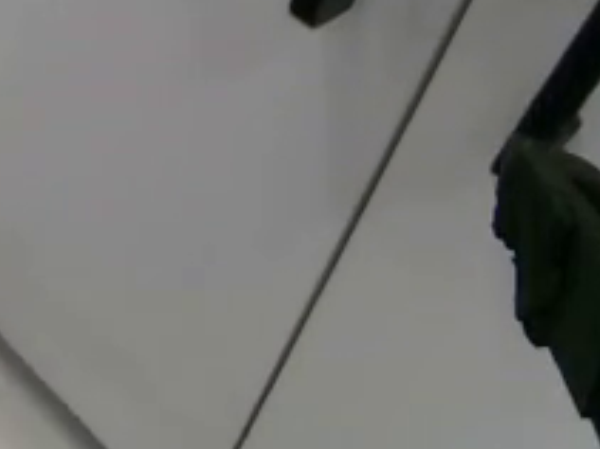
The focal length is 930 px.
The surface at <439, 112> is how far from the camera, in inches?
Around 11.5 inches
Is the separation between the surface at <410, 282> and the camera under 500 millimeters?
Yes
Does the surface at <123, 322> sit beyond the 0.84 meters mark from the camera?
No
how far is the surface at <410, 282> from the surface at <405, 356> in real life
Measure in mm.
Around 38 millimeters
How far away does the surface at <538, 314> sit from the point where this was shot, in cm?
Around 12.2 centimeters
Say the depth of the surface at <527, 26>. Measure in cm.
Around 25.7 centimeters
